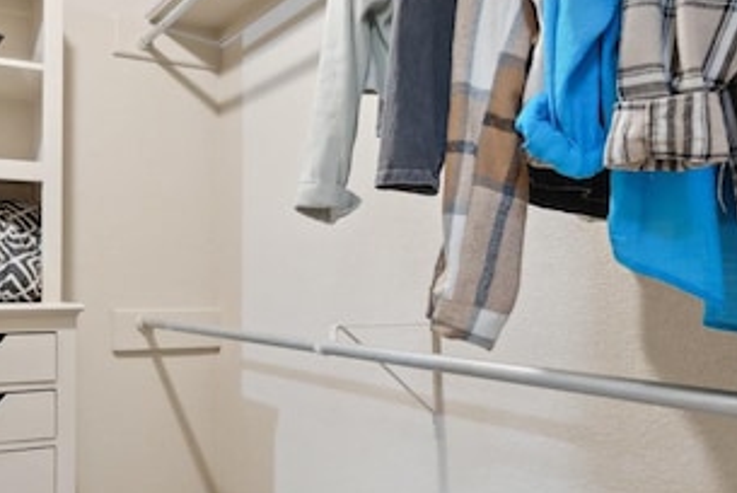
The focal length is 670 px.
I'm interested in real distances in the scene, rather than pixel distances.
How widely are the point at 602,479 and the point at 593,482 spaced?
2 cm

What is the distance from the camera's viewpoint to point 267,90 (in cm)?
201

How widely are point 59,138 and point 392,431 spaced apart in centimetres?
107

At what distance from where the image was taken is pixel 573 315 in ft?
4.00

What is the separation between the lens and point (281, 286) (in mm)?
1904

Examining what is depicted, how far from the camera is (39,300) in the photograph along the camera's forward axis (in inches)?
59.5

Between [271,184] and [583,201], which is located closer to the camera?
[583,201]

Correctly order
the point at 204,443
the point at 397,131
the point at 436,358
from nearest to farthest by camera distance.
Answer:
the point at 397,131 → the point at 436,358 → the point at 204,443

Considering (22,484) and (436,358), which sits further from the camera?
(22,484)

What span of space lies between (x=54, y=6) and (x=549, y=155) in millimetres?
1432

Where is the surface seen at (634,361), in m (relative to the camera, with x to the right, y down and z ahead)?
(0.39, 0.18, 1.14)

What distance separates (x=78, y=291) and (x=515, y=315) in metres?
1.32

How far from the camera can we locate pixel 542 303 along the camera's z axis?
1.26 meters

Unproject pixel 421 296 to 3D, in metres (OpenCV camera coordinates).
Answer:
(0.10, 0.11, 1.50)

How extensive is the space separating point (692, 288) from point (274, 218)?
144cm

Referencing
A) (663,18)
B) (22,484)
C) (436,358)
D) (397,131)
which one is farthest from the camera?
(22,484)

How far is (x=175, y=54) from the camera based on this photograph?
2175mm

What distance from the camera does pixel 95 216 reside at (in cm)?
199

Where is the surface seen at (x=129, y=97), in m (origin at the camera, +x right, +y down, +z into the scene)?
(-0.77, -0.48, 2.08)

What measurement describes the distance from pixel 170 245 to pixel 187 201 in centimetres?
16

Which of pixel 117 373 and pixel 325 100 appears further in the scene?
pixel 117 373

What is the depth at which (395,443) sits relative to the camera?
152 centimetres

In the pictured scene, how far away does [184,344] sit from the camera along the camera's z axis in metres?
2.13
